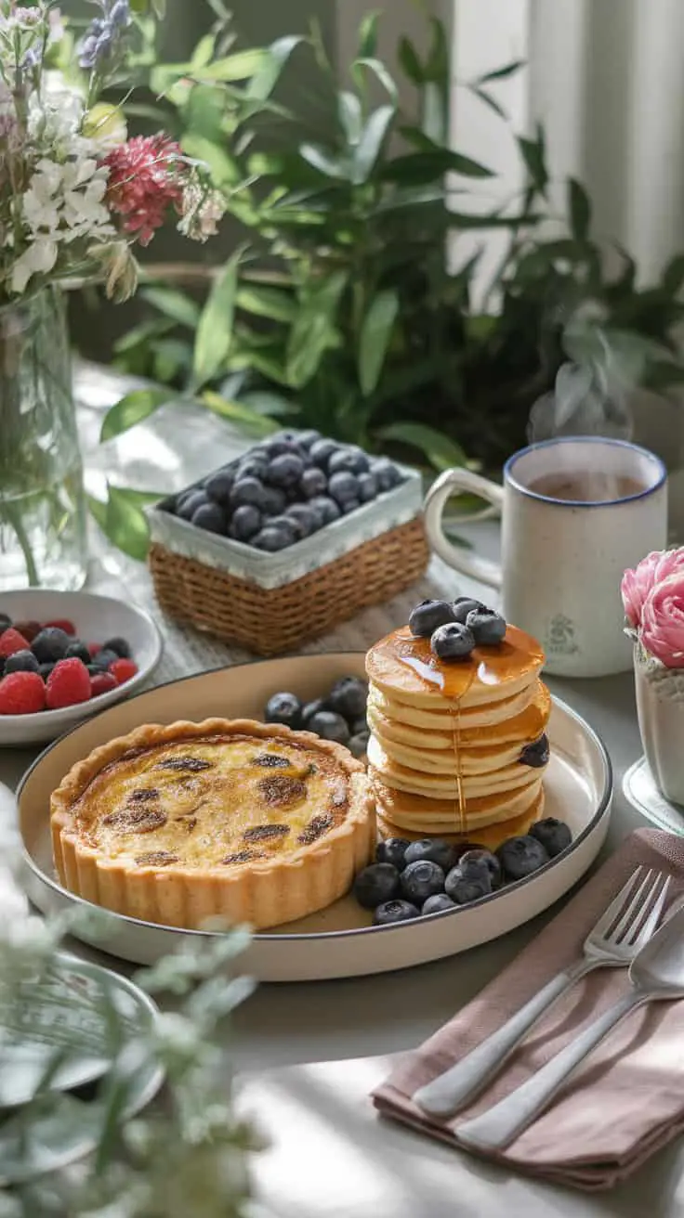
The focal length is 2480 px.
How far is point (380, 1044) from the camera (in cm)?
94.4
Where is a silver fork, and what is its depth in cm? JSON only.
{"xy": [597, 952], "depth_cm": 97.1}
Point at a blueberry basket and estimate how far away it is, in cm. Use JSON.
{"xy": [289, 574], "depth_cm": 119.1}
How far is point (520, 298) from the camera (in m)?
1.586
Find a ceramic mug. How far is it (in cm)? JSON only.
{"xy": [565, 543], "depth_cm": 115.1}
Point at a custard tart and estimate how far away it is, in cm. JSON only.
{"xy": [212, 823], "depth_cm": 101.5}
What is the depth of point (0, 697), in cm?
112.6
